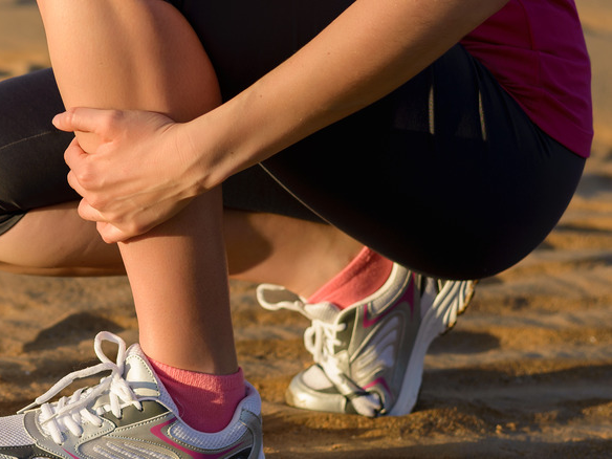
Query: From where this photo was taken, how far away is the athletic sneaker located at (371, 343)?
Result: 118.9 cm.
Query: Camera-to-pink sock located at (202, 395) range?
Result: 99.2 cm.
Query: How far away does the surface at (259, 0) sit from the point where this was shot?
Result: 96.2 cm.
